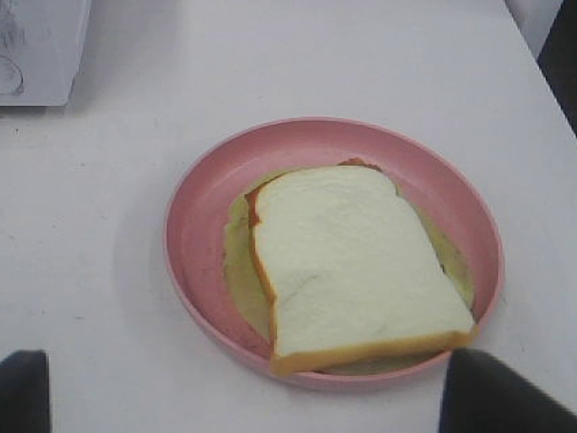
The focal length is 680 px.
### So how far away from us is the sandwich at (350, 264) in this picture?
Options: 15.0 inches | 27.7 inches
15.0 inches

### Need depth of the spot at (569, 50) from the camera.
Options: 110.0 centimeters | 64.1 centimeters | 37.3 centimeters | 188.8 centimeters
188.8 centimeters

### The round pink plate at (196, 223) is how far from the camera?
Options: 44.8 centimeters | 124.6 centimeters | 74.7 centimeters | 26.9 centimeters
44.8 centimeters

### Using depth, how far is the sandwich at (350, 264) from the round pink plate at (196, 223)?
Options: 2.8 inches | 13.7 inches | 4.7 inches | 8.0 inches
4.7 inches

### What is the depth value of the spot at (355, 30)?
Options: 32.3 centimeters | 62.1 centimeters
62.1 centimeters

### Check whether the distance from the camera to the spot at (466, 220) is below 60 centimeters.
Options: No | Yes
Yes

